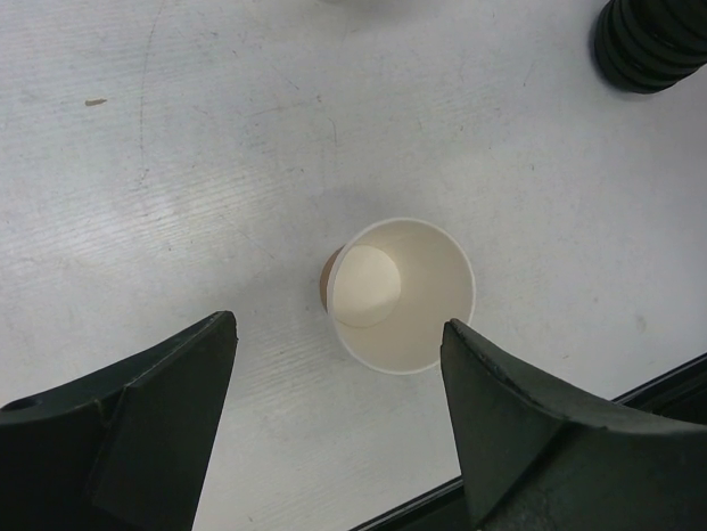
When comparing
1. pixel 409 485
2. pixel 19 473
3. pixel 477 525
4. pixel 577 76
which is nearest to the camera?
pixel 19 473

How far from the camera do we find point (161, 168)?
29.8 cm

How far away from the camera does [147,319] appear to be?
297 mm

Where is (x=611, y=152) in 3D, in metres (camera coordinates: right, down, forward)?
(0.230, -0.101, 0.398)

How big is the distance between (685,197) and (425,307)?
1.003ft

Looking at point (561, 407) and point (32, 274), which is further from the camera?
point (32, 274)

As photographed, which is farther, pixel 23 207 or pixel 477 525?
pixel 23 207

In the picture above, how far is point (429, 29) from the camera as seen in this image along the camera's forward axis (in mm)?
349

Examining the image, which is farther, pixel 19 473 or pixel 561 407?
pixel 561 407

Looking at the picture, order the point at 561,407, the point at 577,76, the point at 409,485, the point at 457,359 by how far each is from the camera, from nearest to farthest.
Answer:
the point at 561,407 < the point at 457,359 < the point at 409,485 < the point at 577,76

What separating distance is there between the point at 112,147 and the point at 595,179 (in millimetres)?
385

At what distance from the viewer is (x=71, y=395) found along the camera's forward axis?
0.256ft

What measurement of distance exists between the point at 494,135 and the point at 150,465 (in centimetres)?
35.1

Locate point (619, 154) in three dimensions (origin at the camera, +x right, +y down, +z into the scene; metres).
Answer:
(0.239, -0.099, 0.400)

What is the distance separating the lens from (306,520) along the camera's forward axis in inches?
12.95

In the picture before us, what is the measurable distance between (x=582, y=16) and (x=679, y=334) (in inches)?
12.00

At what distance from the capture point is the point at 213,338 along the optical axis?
4.99 inches

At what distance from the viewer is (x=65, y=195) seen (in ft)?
0.928

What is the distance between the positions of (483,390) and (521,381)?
0.012 meters

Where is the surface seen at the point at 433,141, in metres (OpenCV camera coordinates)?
(0.062, -0.096, 0.352)

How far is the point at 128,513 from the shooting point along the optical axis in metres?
0.080

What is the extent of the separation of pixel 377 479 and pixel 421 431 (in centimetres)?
5.0

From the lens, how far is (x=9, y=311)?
275 mm
